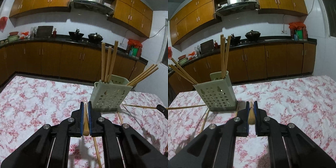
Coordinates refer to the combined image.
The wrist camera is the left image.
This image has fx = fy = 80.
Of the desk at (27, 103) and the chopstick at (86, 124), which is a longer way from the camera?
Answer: the desk
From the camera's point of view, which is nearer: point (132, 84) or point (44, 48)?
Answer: point (132, 84)
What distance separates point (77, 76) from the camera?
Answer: 160.0 cm
